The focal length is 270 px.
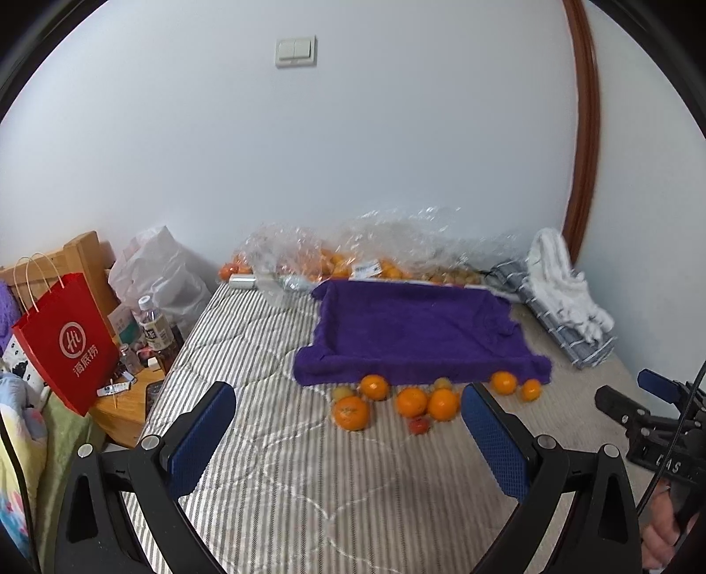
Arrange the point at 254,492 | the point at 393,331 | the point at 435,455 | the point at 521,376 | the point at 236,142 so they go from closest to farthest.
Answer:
the point at 254,492, the point at 435,455, the point at 521,376, the point at 393,331, the point at 236,142

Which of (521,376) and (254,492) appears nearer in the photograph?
(254,492)

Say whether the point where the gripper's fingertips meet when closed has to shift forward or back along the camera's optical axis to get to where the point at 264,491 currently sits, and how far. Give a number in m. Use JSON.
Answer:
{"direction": "forward", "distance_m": 0.092}

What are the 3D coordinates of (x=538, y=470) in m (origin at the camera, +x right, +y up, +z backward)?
(0.055, -0.048, -0.053)

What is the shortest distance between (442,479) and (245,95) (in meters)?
0.756

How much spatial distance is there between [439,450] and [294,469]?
16.5 cm

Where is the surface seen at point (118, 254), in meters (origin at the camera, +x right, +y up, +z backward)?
(-0.714, 0.163, -0.603)

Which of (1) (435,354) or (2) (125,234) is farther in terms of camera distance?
(2) (125,234)

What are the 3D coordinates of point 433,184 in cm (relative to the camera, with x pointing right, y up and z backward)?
(19.8, 28.5, -56.6)

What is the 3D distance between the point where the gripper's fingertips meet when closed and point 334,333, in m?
0.290

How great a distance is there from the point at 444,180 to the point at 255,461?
0.648m

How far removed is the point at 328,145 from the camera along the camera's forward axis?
513 mm

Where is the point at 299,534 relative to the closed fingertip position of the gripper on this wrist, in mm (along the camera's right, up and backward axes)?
(-46, -181, -57)

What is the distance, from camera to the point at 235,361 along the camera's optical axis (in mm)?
378

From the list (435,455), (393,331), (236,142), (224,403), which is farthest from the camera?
(236,142)

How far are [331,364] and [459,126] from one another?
0.579 metres

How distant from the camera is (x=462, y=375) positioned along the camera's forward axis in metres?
0.353

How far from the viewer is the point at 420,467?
253mm

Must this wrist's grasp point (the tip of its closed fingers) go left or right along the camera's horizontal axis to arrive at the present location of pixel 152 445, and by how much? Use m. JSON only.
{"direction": "left", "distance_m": 0.062}

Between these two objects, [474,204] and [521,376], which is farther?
[474,204]

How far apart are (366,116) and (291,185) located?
0.746ft

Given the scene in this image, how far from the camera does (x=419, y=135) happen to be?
0.502m

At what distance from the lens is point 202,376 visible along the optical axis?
34.8cm

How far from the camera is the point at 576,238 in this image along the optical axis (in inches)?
23.20

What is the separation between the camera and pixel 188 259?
640mm

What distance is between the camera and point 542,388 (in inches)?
13.33

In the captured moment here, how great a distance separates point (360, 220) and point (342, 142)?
18.5 centimetres
